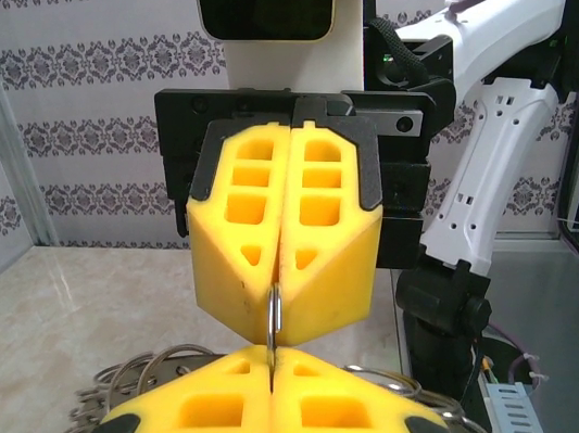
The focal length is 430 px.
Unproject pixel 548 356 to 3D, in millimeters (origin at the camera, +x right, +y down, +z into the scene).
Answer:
(307, 167, 519)

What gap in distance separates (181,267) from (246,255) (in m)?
0.671

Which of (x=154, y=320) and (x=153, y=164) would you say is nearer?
(x=154, y=320)

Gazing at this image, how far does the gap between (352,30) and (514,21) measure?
0.260 m

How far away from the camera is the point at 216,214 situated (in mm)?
109

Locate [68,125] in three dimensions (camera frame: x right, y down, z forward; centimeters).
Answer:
(-42.2, -17.5, 79.3)

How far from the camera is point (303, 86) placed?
6.32 inches

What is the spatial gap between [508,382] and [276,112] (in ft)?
1.568

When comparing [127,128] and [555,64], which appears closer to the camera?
[555,64]

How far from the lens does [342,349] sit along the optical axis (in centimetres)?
54.5

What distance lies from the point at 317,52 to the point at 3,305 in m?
0.737

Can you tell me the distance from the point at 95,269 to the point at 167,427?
77.4 cm

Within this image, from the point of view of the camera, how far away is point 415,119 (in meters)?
0.160

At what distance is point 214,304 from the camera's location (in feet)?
0.366

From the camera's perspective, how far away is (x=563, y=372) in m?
0.497

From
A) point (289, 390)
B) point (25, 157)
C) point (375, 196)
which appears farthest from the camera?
point (25, 157)

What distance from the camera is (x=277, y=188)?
0.116 meters

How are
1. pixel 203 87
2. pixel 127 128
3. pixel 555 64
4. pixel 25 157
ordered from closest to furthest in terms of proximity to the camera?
pixel 555 64
pixel 203 87
pixel 127 128
pixel 25 157

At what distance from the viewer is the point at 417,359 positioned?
1.633 feet

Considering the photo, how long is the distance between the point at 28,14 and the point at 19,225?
1.360 ft

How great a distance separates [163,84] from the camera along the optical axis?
0.731 m

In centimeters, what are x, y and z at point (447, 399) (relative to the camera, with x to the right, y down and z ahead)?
(16.9, 19.7, 46.4)
